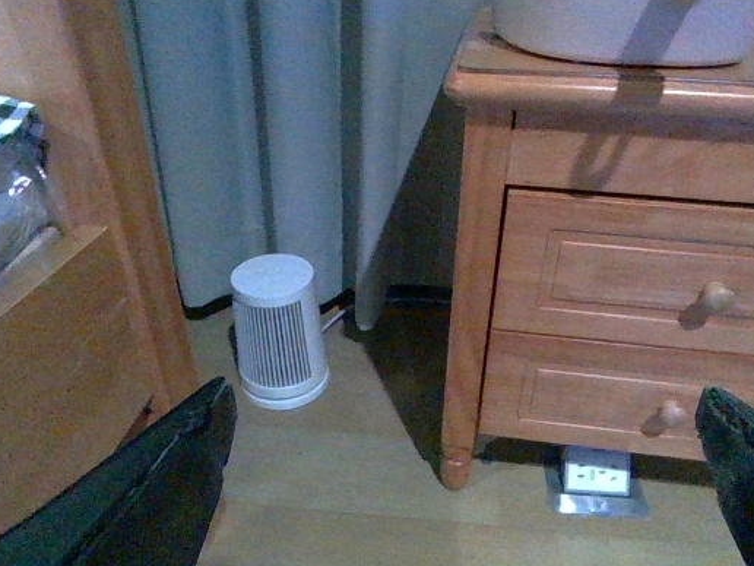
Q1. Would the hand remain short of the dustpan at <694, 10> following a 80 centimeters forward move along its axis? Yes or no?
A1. No

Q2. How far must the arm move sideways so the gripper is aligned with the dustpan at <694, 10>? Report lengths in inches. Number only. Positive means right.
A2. 7.4

